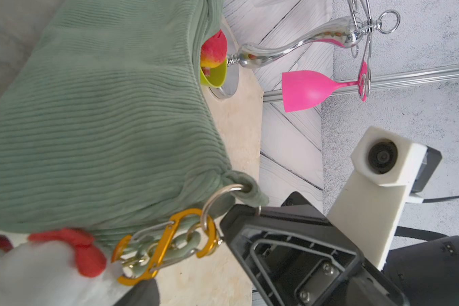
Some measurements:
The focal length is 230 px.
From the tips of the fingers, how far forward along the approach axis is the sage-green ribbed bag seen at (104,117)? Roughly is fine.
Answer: I'd say 0.07 m.
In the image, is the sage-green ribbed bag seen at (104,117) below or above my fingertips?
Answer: In the image, the sage-green ribbed bag seen at (104,117) is above the fingertips.
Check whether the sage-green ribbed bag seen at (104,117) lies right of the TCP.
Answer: No
